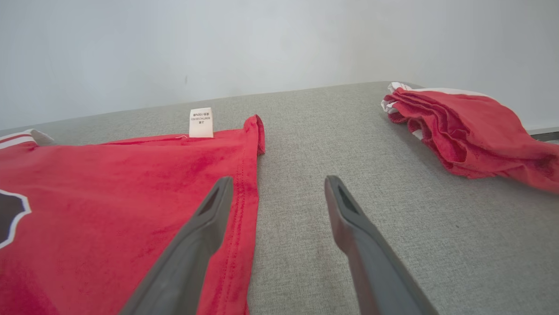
[INFO] sensor-to-spot at pixel x=74, y=242 distance: 165 mm
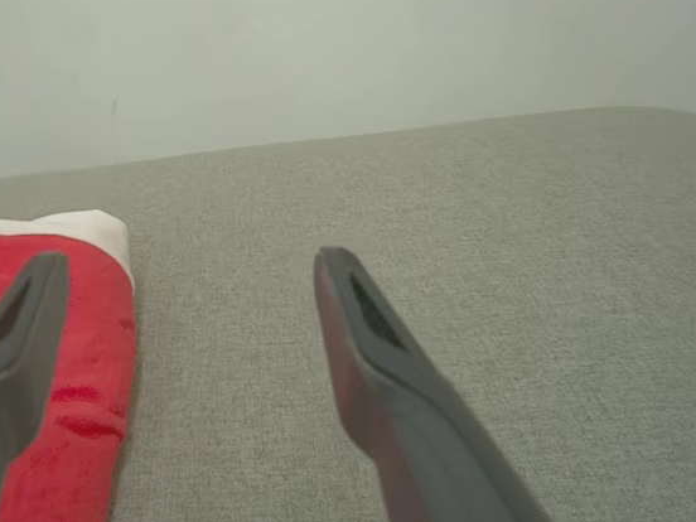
[INFO] sensor-to-spot at pixel x=193, y=109 distance: 617 mm
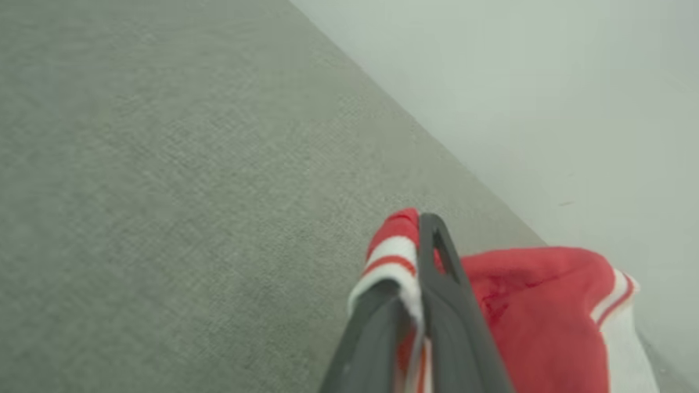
[INFO] sensor-to-spot at pixel x=535, y=2 distance: 424 mm
